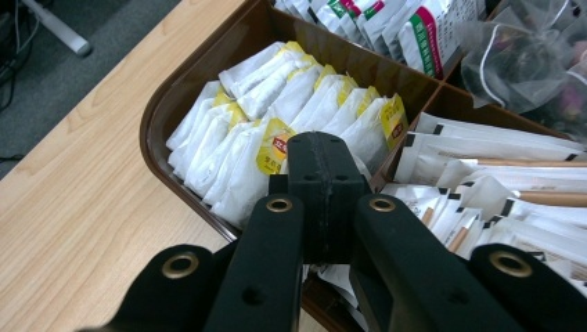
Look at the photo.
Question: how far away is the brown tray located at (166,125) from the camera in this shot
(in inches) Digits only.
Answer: 7.0

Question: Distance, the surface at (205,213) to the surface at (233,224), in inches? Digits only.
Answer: 0.6

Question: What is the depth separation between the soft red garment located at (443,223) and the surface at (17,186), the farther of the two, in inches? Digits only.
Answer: not visible

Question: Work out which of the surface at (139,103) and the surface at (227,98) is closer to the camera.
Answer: surface at (227,98)

